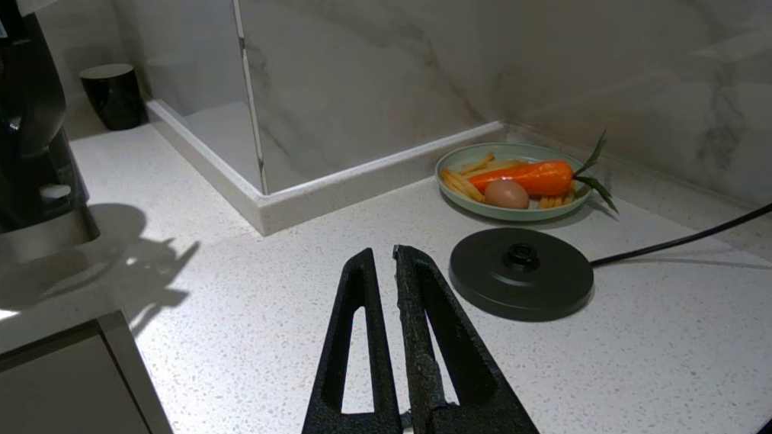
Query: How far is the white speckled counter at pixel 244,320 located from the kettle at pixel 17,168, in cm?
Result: 25.0
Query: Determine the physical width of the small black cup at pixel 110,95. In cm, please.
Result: 8.7
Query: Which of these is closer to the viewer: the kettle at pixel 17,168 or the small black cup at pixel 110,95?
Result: kettle
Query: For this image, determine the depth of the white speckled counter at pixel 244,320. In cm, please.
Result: 47.7
